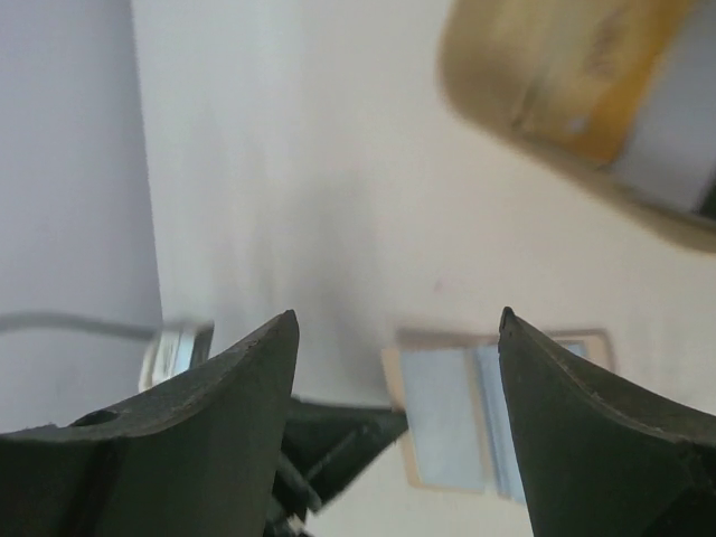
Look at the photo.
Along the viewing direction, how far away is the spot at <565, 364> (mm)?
96 millimetres.

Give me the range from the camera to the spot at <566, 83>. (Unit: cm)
23.4 centimetres.

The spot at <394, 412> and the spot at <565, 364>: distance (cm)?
26.6 centimetres.

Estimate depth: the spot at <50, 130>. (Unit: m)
0.693 metres.

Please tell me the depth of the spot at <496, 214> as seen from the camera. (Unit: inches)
11.2 inches.

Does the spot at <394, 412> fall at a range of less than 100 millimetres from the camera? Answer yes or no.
No.

